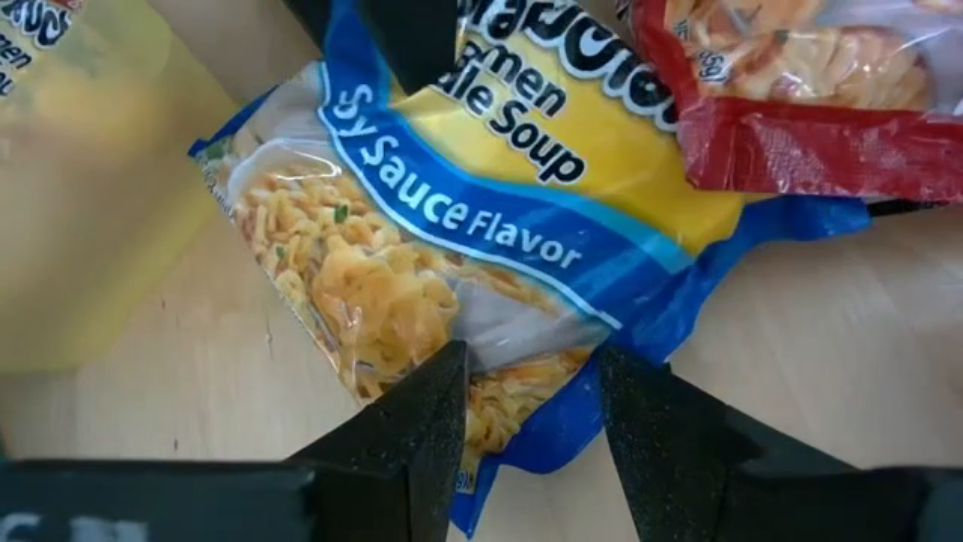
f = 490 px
The lateral correction needed for the packet at pixel column 476, row 211 is to the left.
In image space, the end effector points at the packet at pixel column 476, row 211 after moving up.
Counting only the direction the gripper points, the packet at pixel column 476, row 211 is ahead of the jaw tips by 1.0 centimetres.
